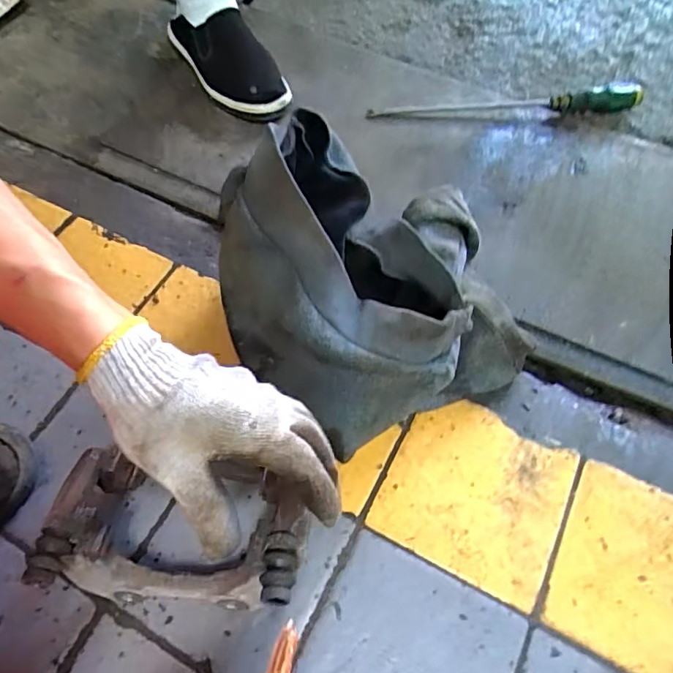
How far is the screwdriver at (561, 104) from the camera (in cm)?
70.5
